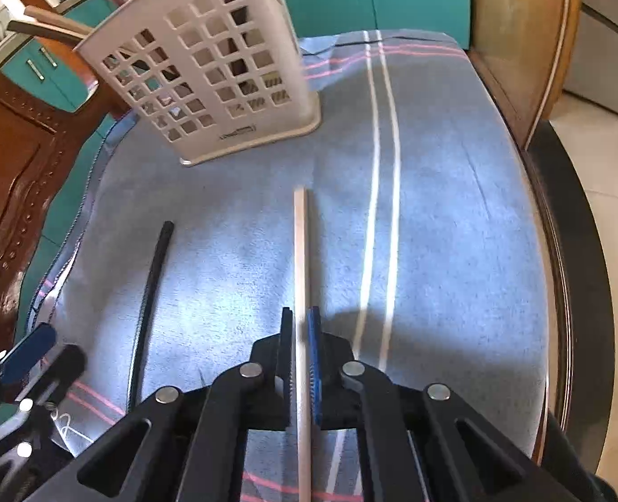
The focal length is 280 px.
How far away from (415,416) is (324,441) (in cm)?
6.3

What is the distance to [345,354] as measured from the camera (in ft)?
0.300

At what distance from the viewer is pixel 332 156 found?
0.179m

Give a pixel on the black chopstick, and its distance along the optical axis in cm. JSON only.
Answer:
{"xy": [152, 281], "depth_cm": 17.6}

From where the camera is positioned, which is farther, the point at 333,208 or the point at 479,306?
the point at 333,208

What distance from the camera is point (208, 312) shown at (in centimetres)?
15.6

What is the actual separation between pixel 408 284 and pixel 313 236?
0.060 m

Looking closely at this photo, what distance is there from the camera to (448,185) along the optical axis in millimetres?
142

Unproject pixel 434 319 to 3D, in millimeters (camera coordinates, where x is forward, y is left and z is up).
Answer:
(117, -59, -32)

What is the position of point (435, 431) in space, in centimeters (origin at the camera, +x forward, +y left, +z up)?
(5.5, -3.3, -4.7)

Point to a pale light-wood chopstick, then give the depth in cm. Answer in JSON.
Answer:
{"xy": [300, 260], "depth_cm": 15.0}

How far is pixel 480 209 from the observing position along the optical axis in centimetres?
12.9

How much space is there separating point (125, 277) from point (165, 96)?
145 mm

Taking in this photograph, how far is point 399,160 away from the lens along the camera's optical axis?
0.160 meters

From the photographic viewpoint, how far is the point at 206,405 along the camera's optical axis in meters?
0.062

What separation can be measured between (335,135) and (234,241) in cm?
10.3

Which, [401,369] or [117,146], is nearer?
[401,369]

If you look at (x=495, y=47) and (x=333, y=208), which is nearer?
(x=333, y=208)

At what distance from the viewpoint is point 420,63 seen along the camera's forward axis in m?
0.185
